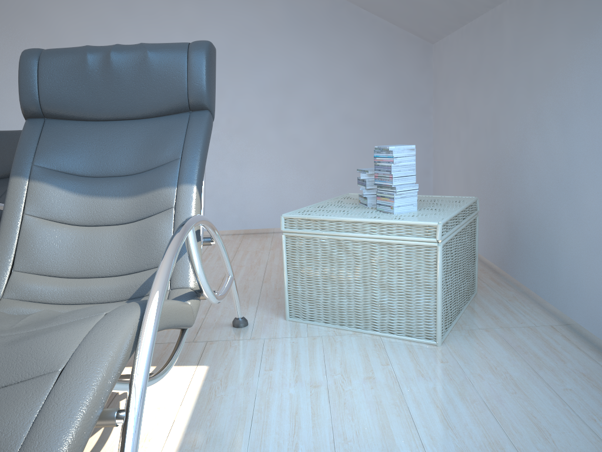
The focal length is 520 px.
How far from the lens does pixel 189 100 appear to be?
1969 mm

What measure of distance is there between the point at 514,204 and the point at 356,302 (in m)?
1.12

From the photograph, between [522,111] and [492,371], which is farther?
[522,111]

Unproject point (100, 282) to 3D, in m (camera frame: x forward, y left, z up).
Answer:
(1.69, 0.65, -0.18)

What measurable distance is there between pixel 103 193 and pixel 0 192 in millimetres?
945

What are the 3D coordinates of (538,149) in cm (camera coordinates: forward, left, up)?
(246, -112, 36)

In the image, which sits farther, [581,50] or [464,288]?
[464,288]

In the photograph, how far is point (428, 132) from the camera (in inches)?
173

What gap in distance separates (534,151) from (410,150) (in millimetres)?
691

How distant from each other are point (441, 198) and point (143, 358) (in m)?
2.02

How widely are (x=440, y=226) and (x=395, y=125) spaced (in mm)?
2514

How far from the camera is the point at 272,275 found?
10.7 ft

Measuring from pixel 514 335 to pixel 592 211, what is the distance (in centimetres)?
59

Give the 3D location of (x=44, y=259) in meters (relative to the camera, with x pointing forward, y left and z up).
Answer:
(1.72, 0.84, -0.11)

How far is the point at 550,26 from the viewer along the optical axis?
230cm

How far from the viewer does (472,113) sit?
3.37m

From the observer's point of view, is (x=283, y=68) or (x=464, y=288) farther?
(x=283, y=68)

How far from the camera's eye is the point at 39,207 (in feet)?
5.89

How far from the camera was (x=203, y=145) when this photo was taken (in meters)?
1.89

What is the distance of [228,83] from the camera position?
4.30m

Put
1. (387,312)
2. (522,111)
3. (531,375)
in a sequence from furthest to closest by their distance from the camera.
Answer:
(522,111)
(387,312)
(531,375)

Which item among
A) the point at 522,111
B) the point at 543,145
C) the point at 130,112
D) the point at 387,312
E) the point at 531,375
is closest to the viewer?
the point at 531,375

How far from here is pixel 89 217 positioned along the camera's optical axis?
1.81 m
